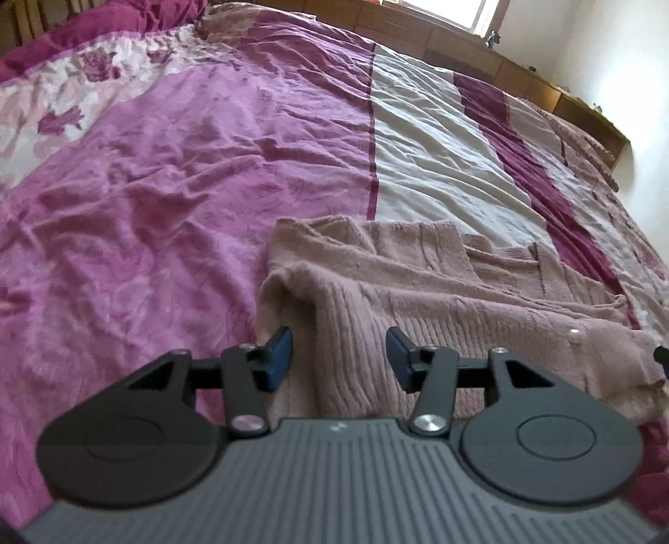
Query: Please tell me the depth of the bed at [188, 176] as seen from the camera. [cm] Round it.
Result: 29
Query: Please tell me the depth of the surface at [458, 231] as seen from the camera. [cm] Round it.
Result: 32
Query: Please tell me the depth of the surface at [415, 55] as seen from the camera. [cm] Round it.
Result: 187
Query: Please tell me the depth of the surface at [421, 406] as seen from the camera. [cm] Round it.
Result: 7
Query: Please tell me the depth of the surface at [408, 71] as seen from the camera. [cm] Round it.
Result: 79
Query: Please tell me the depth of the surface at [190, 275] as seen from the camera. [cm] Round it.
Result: 21
